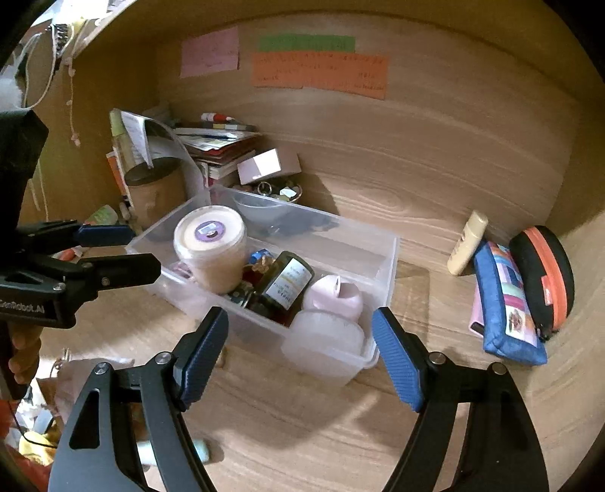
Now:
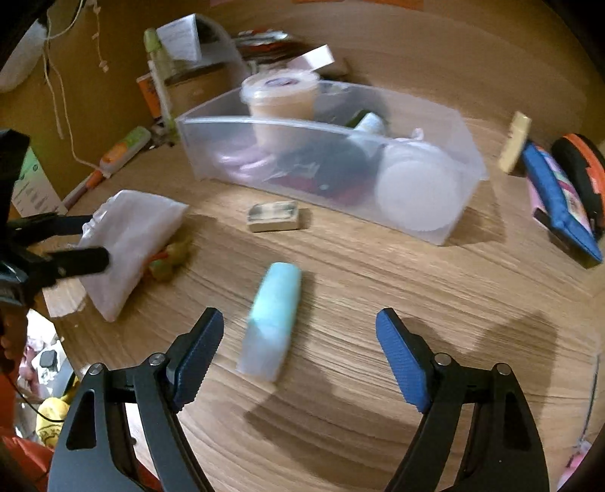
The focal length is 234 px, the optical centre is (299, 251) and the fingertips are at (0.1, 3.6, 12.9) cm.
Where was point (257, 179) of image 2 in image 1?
[192, 315]
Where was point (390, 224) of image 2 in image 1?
[298, 369]
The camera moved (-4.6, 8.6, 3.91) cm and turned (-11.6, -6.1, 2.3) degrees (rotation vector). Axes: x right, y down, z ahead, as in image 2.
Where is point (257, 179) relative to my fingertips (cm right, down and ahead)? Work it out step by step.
Match in image 1: (192, 315)
Lens distortion: too large to triangulate
Depth ≈ 20.1 cm
Right of the camera ≈ -3.8 cm
Down from the camera ≈ -6.5 cm
Offset = (right, down, depth) - fingertips = (-3.8, -6.5, 20.1) - (0.1, 3.6, 12.9) = (-3.9, -10.1, 7.2) cm
If I closed now, would that point be between the fingertips? no
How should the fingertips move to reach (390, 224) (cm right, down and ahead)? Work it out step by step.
Match in image 1: (298, 369)
Lens distortion: too large to triangulate
Depth ≈ 17.1 cm
Right of the camera ≈ 7.1 cm
Down from the camera ≈ -2.1 cm
Offset = (right, down, depth) - fingertips = (7.1, -2.1, 17.1) - (0.1, 3.6, 12.9) = (7.0, -5.7, 4.2) cm
If I closed now, would that point be between the fingertips? no
